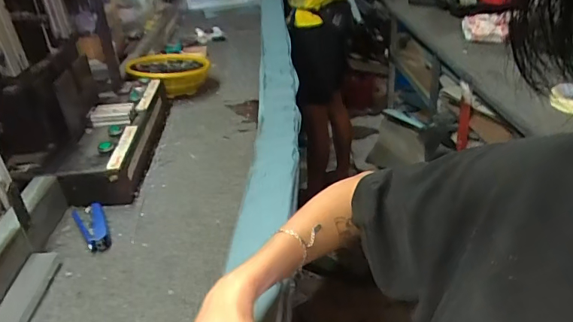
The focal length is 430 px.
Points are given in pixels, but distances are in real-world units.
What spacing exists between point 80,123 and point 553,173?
89.2 cm

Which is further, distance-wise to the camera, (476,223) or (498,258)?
(476,223)

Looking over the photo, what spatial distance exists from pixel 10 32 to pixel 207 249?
0.481m

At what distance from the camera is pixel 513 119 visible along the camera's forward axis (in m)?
0.834

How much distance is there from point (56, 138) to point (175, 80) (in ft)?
1.234

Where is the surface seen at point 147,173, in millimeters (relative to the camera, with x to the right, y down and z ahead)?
(-288, 26, 898)

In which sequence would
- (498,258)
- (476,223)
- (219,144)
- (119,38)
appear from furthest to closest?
(119,38) → (219,144) → (476,223) → (498,258)

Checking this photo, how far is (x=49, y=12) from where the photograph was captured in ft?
2.918

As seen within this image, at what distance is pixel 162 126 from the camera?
43.02 inches

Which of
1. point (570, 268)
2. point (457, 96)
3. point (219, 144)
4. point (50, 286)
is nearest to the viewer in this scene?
point (570, 268)

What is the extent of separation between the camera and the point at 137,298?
0.629 metres

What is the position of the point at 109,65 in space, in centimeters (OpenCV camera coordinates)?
(-48.4, -26.0, 118.4)

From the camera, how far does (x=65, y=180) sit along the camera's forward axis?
2.584 feet

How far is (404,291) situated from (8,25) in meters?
0.726

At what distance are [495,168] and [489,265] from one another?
7.1cm

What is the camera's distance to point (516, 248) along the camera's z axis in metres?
0.241

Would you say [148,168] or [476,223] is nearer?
[476,223]

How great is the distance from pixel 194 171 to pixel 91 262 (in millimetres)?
284

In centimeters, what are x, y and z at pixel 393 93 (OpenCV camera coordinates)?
(43.7, -27.4, 176.6)

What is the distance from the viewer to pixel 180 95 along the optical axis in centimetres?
121.1

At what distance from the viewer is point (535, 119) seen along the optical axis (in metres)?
0.831

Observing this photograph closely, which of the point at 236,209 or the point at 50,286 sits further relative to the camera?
the point at 236,209

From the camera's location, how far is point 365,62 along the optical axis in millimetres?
2567
